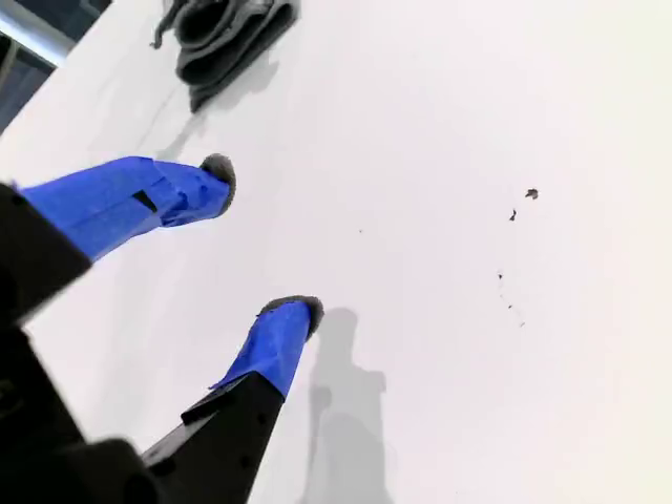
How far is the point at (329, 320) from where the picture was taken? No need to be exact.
about 180 mm
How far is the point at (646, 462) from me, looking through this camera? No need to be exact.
about 110 mm
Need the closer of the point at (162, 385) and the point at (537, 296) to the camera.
the point at (537, 296)
